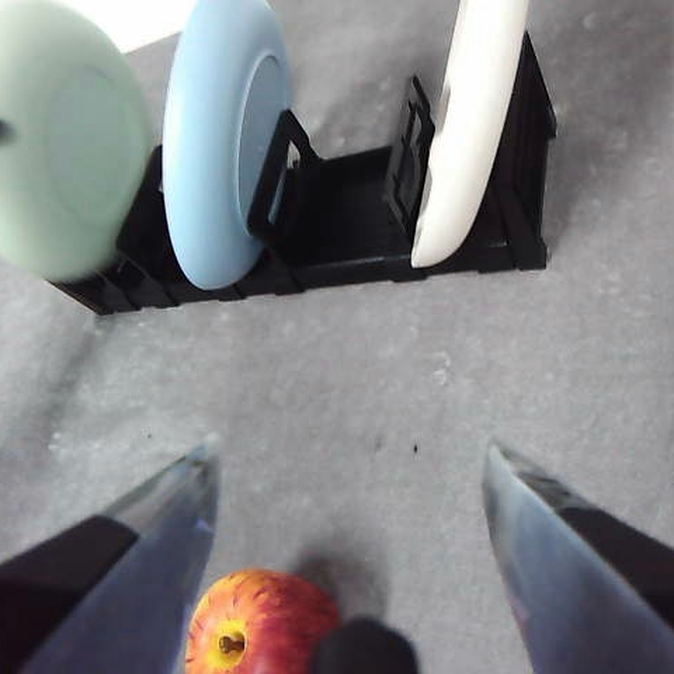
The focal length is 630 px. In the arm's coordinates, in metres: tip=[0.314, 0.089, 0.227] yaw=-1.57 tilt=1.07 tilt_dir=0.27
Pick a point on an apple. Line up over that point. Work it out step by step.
Apple: pixel (254, 626)
Where the gripper would land: (548, 648)
Gap right in the picture ≈ -0.120 m
Gap up in the picture ≈ 0.007 m
Picture right, in the arm's axes = (cos(yaw), sin(yaw)) = (cos(-1.57), sin(-1.57)) = (0.001, -1.000)
Picture up, in the arm's axes = (-sin(yaw), cos(yaw)) = (1.000, 0.001)
Move = gap right · picture right + gap up · picture up = -0.120 · (0.001, -1.000) + 0.007 · (1.000, 0.001) = (0.007, 0.120) m
Target = tip + move = (0.314, 0.089) + (0.007, 0.120) = (0.321, 0.209) m
Length of the move = √(0.007² + 0.120²) = 0.120 m
Lined up before moving (within 0.02 m)? 0.120 ≥ 0.02, so no
